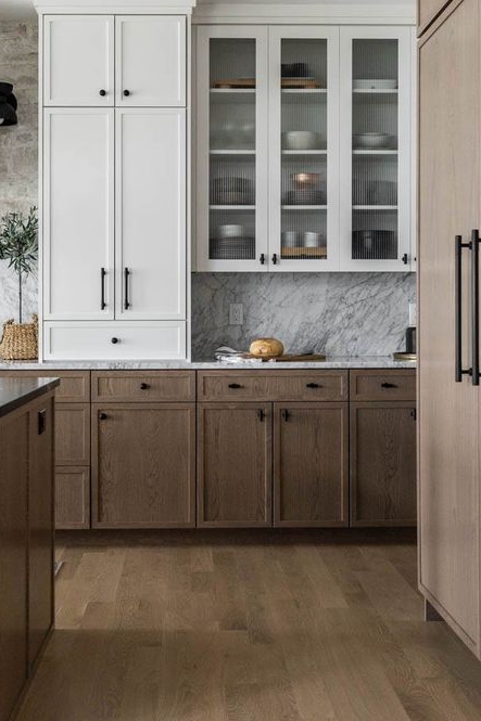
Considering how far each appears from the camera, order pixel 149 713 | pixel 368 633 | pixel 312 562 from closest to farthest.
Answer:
pixel 149 713
pixel 368 633
pixel 312 562

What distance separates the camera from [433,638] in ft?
10.7

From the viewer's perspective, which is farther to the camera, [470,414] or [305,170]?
[305,170]

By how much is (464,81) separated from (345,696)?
73.0 inches

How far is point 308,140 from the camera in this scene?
4816mm

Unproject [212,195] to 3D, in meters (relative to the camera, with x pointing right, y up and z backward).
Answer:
(-0.15, 0.86, -4.84)

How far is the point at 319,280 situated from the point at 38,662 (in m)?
2.78

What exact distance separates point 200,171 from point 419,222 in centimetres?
180

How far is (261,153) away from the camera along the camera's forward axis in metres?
4.82

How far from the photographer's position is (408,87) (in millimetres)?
4772

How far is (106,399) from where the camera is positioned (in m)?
4.54

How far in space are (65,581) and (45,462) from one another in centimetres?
104

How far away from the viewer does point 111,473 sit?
14.9 feet

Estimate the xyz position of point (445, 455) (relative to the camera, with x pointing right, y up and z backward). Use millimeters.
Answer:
(664, -308, -3023)

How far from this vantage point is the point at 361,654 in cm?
311

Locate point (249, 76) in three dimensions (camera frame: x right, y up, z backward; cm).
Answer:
(5, 149, -483)

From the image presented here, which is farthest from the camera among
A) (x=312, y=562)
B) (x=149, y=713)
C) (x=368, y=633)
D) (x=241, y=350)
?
(x=241, y=350)

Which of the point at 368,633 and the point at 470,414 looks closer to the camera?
the point at 470,414

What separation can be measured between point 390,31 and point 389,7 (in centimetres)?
12

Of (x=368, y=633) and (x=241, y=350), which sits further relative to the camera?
(x=241, y=350)

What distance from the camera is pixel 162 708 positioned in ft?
8.91

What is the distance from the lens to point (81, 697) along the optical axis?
110 inches

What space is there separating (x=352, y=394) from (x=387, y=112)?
150 centimetres
